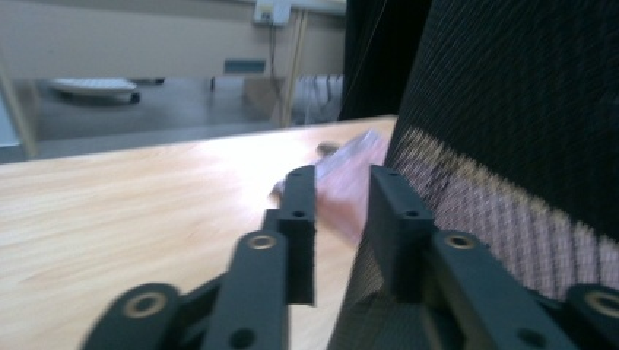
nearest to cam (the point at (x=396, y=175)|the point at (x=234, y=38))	The point at (x=396, y=175).
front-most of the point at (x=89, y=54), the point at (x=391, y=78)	The point at (x=89, y=54).
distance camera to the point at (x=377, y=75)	1.51 m.
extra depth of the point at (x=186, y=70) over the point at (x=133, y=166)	1.00 m.
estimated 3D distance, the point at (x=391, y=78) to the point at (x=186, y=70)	0.95 m.
